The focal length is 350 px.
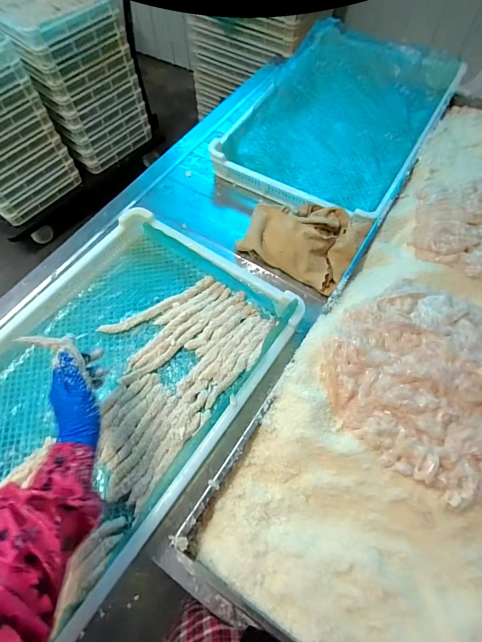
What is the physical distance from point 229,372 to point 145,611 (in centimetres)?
104.5

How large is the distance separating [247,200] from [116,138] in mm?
1335

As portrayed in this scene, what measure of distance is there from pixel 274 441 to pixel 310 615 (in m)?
0.182

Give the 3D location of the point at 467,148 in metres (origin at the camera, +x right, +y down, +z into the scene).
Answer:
(0.461, -0.351, 0.708)

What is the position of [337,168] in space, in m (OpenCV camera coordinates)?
(0.218, -0.345, 0.789)

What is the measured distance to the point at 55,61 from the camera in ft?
4.423

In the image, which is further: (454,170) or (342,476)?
(454,170)

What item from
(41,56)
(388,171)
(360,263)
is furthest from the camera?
(41,56)

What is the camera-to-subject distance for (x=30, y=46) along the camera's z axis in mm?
1271

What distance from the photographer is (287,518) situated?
1.411ft

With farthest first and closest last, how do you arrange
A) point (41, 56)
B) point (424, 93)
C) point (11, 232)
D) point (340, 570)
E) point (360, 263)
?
1. point (11, 232)
2. point (41, 56)
3. point (424, 93)
4. point (360, 263)
5. point (340, 570)

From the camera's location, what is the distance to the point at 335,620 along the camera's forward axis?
1.226ft

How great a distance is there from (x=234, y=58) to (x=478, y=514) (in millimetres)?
2096

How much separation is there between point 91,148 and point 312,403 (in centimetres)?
174.4

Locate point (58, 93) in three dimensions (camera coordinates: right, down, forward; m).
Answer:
(-0.753, -0.937, 1.437)

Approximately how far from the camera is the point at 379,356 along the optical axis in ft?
1.547

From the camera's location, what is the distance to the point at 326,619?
375 millimetres

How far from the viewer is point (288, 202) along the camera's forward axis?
2.406 feet

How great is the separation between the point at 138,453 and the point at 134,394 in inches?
3.51

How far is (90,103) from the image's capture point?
155.5cm

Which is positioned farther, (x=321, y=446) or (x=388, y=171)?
(x=388, y=171)

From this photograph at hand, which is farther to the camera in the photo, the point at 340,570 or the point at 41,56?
the point at 41,56

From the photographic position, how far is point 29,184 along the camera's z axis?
1.567 m
